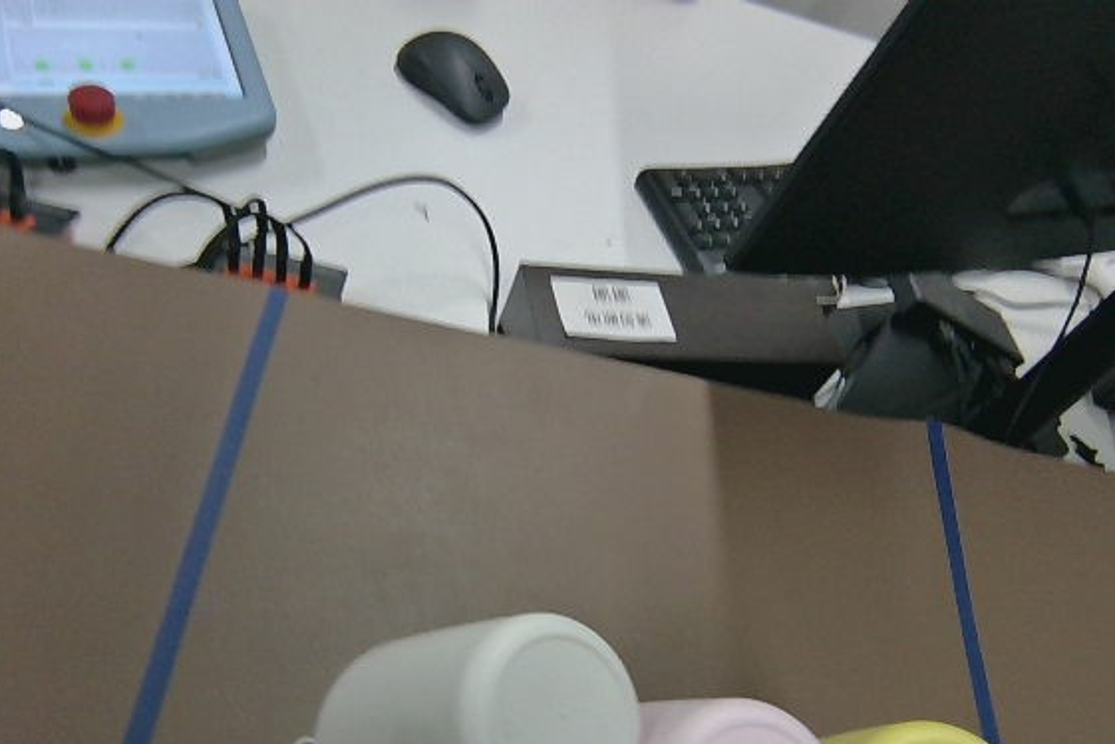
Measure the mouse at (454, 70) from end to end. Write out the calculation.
Real span: about 9.4 cm
Edge pixels: (411, 40), (503, 106)
Span in the image = sqrt((503 - 411)^2 + (106 - 40)^2) = 113 px
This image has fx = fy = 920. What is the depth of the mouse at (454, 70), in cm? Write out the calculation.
Distance = focal length * real span / span in the image = 920 * 9.4 / 113 = 76.5 cm
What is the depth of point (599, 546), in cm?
46.3
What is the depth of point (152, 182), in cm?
64.1
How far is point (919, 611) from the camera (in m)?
0.50
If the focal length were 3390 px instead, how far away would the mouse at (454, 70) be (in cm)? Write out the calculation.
Distance = focal length * real span / span in the image = 3390 * 9.4 / 113 = 282.0 cm
